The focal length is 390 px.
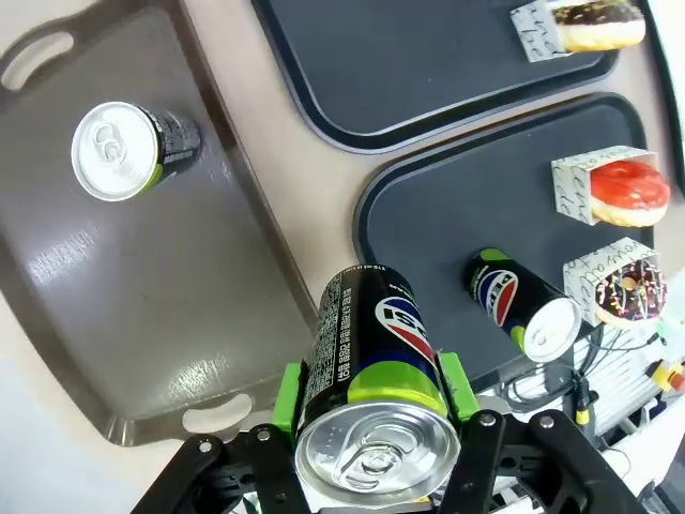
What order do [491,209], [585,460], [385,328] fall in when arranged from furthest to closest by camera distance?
[491,209], [385,328], [585,460]

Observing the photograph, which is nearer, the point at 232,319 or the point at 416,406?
the point at 416,406

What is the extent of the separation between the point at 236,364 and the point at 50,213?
0.750ft

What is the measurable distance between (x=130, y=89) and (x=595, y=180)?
396 millimetres

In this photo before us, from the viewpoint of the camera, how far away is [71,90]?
24.8cm

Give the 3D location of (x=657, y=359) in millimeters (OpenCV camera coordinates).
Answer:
(715, 219, 649)

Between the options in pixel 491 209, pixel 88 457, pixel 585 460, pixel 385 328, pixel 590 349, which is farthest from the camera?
pixel 590 349

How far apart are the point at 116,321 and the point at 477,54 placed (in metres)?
0.41

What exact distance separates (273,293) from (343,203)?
0.10 metres

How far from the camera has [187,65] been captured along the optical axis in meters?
0.26

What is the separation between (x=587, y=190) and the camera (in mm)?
282

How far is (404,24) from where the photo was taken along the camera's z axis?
0.881ft

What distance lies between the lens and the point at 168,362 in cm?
34.7

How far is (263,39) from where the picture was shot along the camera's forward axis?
0.863ft

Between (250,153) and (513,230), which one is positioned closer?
(250,153)

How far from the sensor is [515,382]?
23.38 inches

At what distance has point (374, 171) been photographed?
31.1 centimetres

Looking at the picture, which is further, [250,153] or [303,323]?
[303,323]

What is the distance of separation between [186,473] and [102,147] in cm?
16.2

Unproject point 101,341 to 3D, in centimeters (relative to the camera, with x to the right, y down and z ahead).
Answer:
(-24.0, 7.8, 33.1)

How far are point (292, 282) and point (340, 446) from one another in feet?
0.77

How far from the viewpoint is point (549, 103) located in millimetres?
305

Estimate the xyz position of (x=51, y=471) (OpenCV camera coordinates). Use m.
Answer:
(-0.440, 0.317, 0.405)
